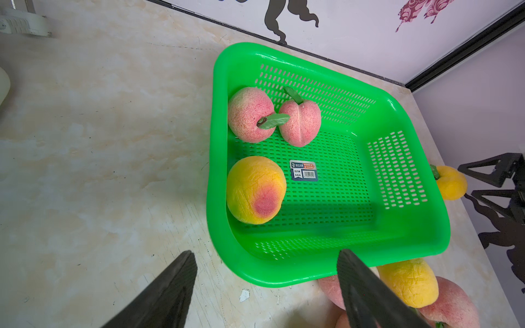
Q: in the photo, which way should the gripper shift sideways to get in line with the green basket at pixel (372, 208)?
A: right
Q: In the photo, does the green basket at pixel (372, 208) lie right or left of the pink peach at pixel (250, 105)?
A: right
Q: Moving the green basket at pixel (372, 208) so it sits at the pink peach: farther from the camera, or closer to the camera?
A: closer
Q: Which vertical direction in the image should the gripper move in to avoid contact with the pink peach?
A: down
